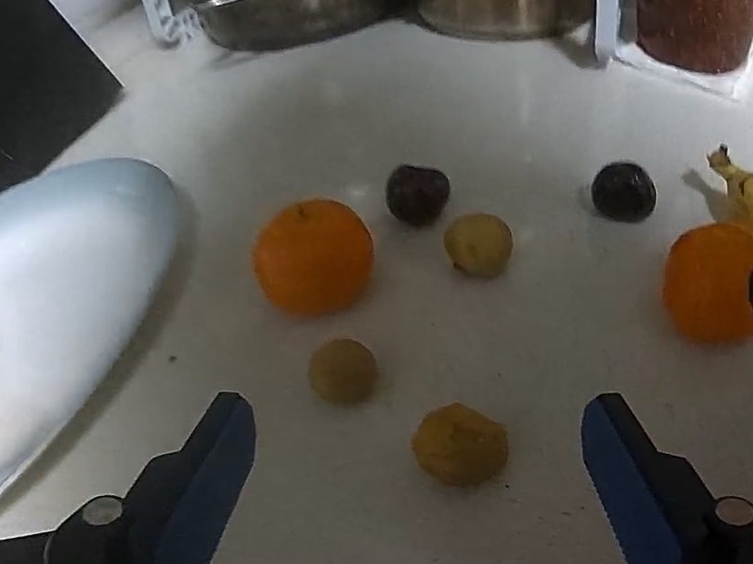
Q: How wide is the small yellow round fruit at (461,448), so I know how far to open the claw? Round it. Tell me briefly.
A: Approximately 3 cm.
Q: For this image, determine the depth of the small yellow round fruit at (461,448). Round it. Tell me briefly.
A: Roughly 16 cm from the viewpoint.
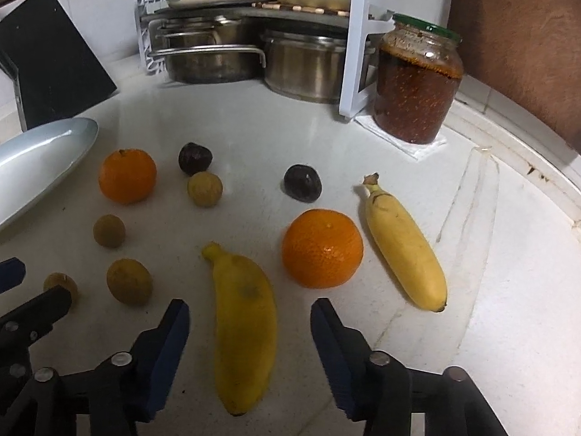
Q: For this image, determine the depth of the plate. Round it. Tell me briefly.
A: Roughly 26 cm from the viewpoint.
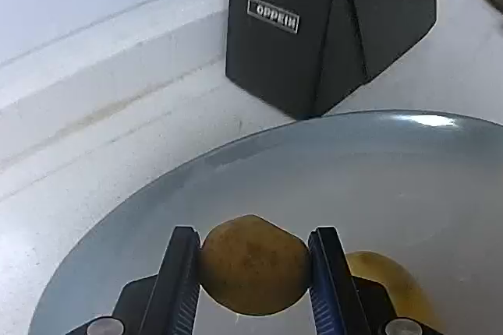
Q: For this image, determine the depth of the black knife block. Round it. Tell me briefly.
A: Roughly 28 cm from the viewpoint.
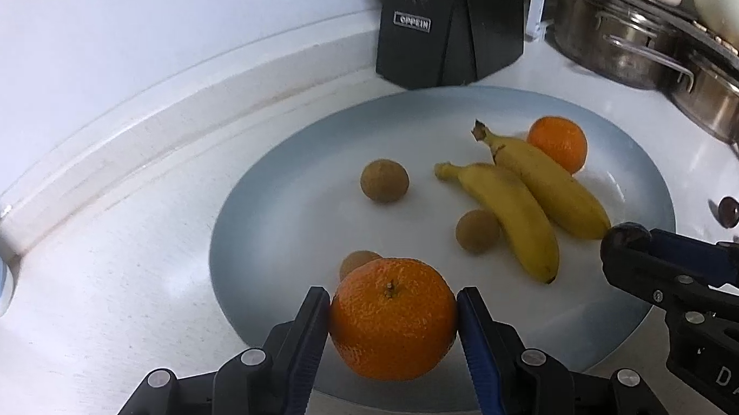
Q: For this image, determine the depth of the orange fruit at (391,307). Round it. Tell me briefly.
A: Roughly 10 cm from the viewpoint.
